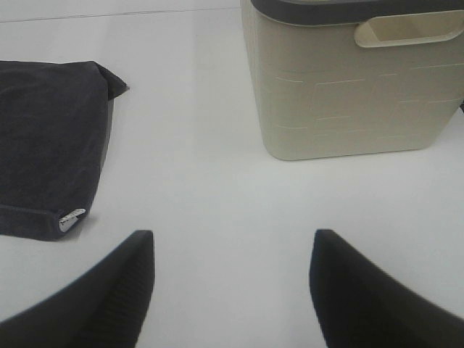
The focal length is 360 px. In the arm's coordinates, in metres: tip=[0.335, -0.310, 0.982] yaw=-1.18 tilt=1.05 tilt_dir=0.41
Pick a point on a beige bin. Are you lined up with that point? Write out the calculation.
Beige bin: pixel (355, 76)
Going straight down, the gripper lands: below the image
Error right in the image ≈ 0.106 m
Error up in the image ≈ 0.197 m
Image right, in the arm's axes = (cos(yaw), sin(yaw)) = (cos(-1.18), sin(-1.18)) = (0.381, -0.925)
Image up, in the arm's axes = (-sin(yaw), cos(yaw)) = (0.925, 0.381)
Move = error right × image right + error up × image up = 0.106 × (0.381, -0.925) + 0.197 × (0.925, 0.381) = (0.223, -0.023) m
Target = tip + move = (0.335, -0.310) + (0.223, -0.023) = (0.558, -0.333) m
Distance to move = √(0.223² + (-0.023)²) = 0.224 m
Lined up (within 0.02 m)? 0.224 ≥ 0.02, so no
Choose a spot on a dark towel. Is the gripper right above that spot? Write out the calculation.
Dark towel: pixel (54, 104)
Going straight down, the gripper lands: below the image
Error right in the image ≈ -0.222 m
Error up in the image ≈ 0.296 m
Image right, in the arm's axes = (cos(yaw), sin(yaw)) = (cos(-1.18), sin(-1.18)) = (0.381, -0.925)
Image up, in the arm's axes = (-sin(yaw), cos(yaw)) = (0.925, 0.381)
Move = error right × image right + error up × image up = -0.222 × (0.381, -0.925) + 0.296 × (0.925, 0.381) = (0.189, 0.318) m
Target = tip + move = (0.335, -0.310) + (0.189, 0.318) = (0.524, 0.008) m
Distance to move = √(0.189² + 0.318²) = 0.370 m
Lined up (within 0.02 m)? 0.370 ≥ 0.02, so no
